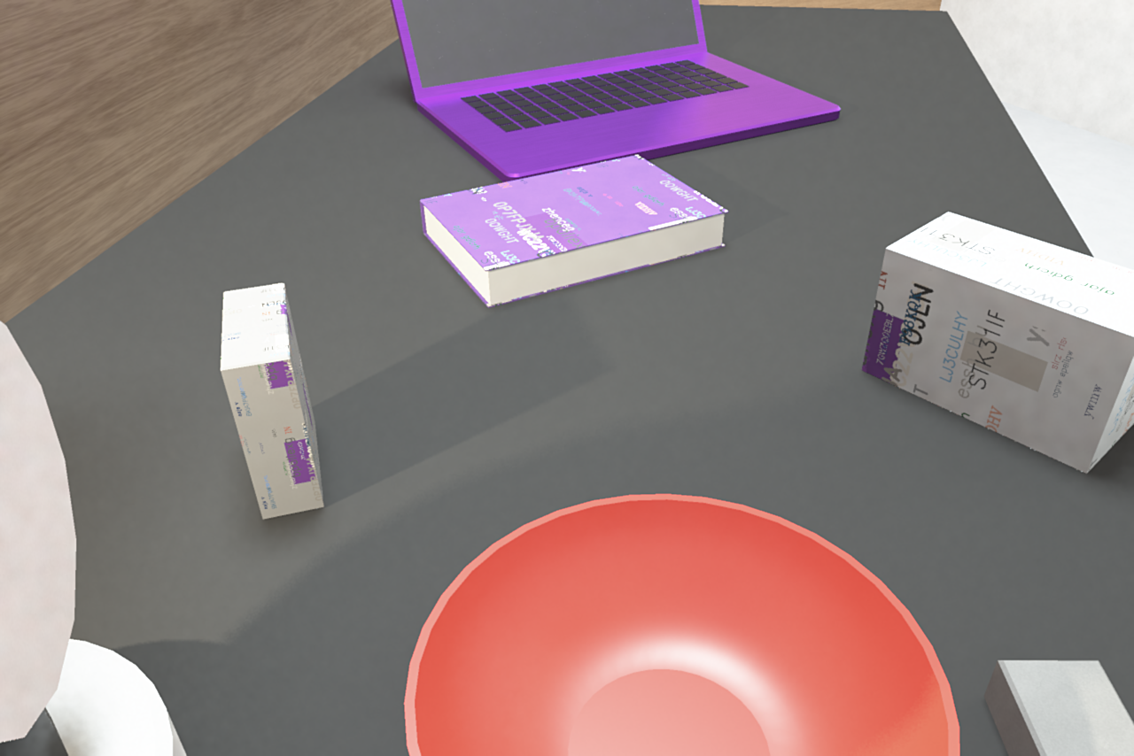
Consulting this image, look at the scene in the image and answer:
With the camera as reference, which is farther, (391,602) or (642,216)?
(642,216)

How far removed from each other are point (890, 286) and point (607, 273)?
194mm

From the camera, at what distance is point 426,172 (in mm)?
758

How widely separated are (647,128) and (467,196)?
0.23 meters

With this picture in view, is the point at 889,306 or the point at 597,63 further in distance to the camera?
the point at 597,63

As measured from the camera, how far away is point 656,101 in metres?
0.86

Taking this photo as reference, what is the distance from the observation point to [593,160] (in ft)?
2.44

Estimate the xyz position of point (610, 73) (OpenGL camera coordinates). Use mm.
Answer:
(45, 316, -938)

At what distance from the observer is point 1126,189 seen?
8.864 feet

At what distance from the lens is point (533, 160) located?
2.435 ft

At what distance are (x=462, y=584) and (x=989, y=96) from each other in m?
0.81

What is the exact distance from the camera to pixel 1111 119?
9.957 ft

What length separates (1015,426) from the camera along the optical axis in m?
0.45

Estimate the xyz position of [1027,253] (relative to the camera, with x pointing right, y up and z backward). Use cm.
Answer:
(22.9, 6.2, -45.0)

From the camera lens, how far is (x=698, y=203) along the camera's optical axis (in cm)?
63.0

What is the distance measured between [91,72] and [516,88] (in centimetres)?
37.8

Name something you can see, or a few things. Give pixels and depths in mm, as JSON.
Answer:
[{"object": "laptop", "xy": [584, 82], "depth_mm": 917}, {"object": "book", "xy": [569, 227], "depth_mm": 600}]

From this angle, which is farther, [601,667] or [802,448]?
[802,448]
